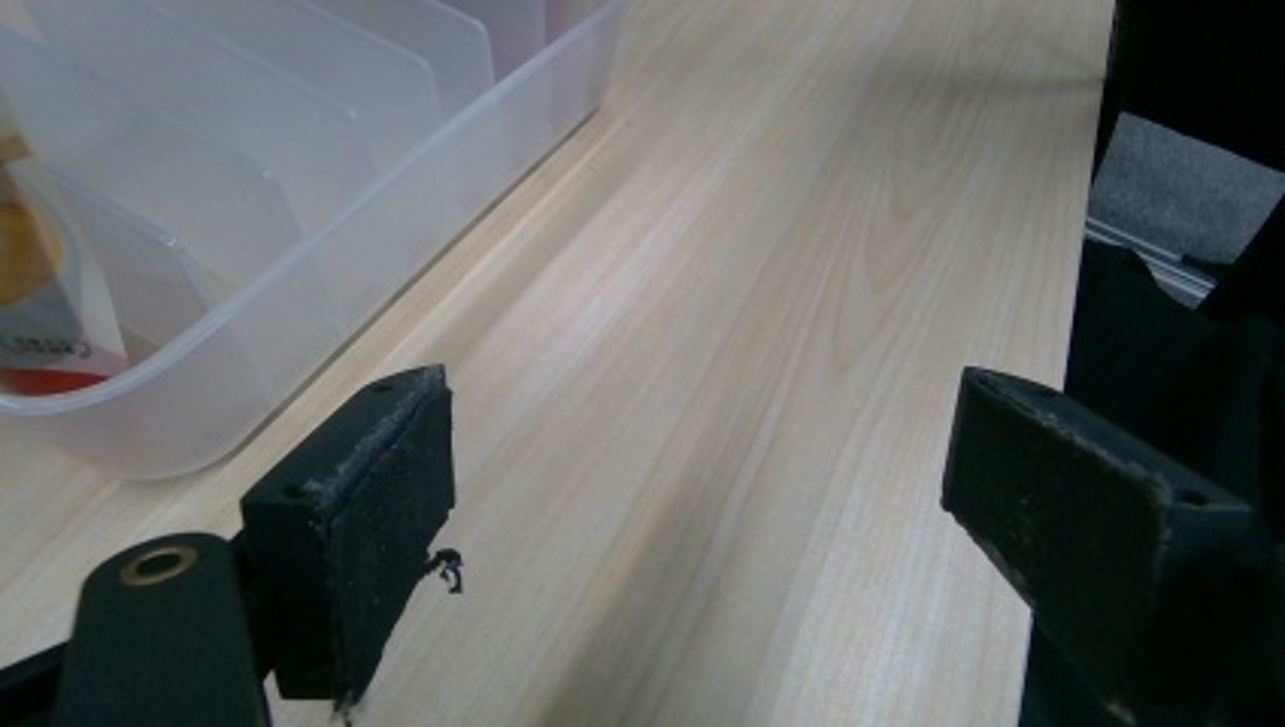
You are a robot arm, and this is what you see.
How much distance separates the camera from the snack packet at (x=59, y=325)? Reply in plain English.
Depth: 132 mm.

